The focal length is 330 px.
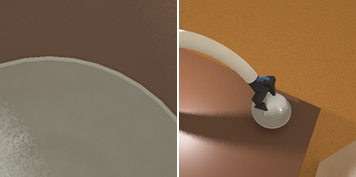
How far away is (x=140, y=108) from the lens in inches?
9.26

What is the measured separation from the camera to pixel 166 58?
0.318 meters

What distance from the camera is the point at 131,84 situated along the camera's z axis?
0.228 m

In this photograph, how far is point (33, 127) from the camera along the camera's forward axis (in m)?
0.256

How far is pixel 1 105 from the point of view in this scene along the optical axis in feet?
0.787

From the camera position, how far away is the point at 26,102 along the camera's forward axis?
0.247 metres
